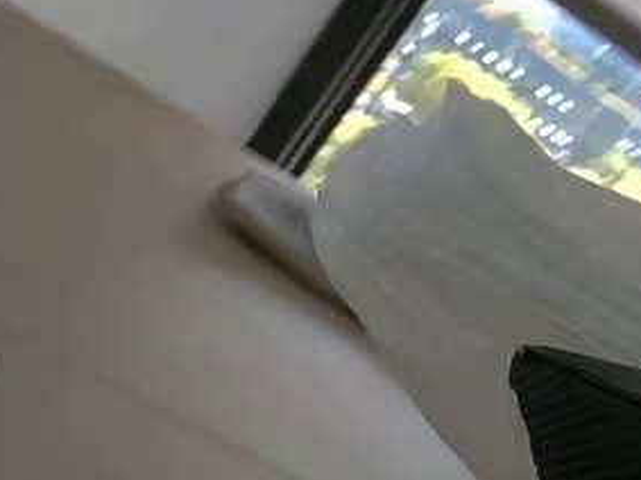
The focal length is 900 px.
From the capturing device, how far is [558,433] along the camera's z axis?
0.100m

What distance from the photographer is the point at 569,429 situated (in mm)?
98

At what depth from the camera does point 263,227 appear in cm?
55.6

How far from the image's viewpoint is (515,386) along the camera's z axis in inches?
4.53

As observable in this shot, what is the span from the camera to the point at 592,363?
103mm
